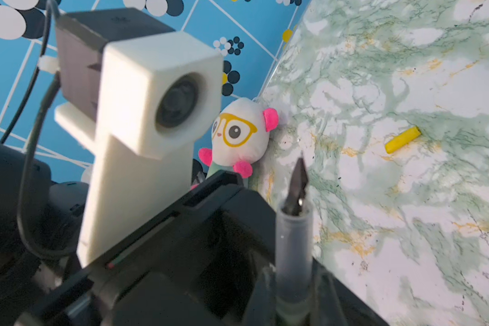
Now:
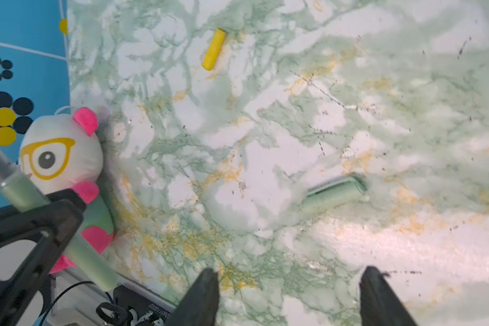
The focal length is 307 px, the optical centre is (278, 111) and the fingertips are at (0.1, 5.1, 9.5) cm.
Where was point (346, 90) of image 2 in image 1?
out of view
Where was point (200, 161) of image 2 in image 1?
[338, 215]
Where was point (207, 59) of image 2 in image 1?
[391, 142]
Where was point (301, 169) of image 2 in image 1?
[429, 302]
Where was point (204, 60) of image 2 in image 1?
[388, 141]
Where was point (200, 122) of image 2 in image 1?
[356, 186]
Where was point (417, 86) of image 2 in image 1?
out of view
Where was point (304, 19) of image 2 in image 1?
out of view
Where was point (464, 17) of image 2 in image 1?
out of view
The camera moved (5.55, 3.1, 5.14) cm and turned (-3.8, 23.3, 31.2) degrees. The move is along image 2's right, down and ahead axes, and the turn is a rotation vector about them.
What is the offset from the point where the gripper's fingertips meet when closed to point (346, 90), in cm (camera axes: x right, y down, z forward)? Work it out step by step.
Match in image 1: out of view, so can't triangulate
Depth by eye ≈ 25.3 cm
Right of the camera ≈ 5.5 cm
Down from the camera ≈ -1.6 cm
From the fingertips = (right, down, depth) − fingertips = (5.5, -1.6, 25.3) − (0.1, 5.1, 9.5) = (5.4, -6.7, 15.8) cm
Is that point where the fingertips would close? no
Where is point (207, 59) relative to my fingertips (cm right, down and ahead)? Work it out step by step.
Match in image 1: (391, 142)
Lens distortion: small
Corrected for the turn = (391, 142) rotated by (3.8, -23.3, -31.2) degrees = (262, 94)
Disparity in x = 262 − 207 = 55 px
Pixels from centre = 262 − 278 = -16 px
Depth = (focal length × move right − pixels from centre × move ahead) / disparity = (307 × 5.55 − (-16) × 5.14) / 55 = (1703.85 − (-82.24)) / 55 = 1786.09 / 55 = 32.5 cm
Right of the camera ≈ -7.6 cm
Down from the camera ≈ -5.2 cm
From the fingertips = (right, down, depth) − fingertips = (-7.6, -5.2, 32.5) − (0.1, 5.1, 9.5) = (-7.7, -10.3, 23.0) cm
Is that point where the fingertips would close? no
